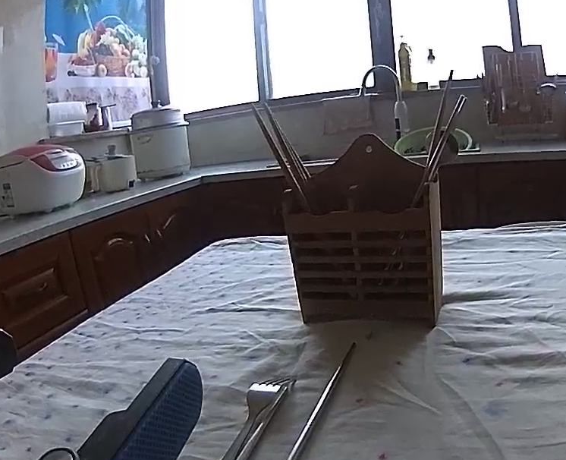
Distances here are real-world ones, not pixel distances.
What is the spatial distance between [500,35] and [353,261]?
2018mm

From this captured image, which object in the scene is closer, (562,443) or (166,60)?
(562,443)

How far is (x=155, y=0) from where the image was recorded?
2.541m

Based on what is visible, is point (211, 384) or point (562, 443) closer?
point (562, 443)

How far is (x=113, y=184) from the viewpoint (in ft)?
5.585

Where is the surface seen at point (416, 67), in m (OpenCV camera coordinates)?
(0.588, -0.750, 1.997)

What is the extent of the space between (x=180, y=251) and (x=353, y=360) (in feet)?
4.683

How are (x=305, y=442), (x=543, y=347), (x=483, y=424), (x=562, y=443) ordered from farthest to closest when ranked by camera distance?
(x=543, y=347) > (x=305, y=442) > (x=483, y=424) > (x=562, y=443)

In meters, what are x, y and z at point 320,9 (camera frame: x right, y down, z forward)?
(0.153, -1.159, 2.277)

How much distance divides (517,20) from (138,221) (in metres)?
1.897

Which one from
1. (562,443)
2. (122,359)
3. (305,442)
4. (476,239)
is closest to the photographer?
(562,443)

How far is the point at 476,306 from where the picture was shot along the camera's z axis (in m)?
0.448

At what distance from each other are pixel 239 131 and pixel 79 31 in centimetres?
101.7

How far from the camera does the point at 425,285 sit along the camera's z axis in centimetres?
42.5

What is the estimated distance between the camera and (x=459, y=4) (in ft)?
6.520

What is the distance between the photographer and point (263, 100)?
247.3 centimetres

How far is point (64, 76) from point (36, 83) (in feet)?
0.983

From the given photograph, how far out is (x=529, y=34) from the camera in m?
1.881

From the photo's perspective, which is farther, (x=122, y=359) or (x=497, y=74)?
(x=497, y=74)

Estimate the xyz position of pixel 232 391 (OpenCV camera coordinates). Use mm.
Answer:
(-45, 130, 366)

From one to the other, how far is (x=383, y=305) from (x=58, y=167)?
1.274 metres

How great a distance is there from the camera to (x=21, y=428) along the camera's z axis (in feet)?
1.094

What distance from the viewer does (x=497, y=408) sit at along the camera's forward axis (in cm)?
27.9
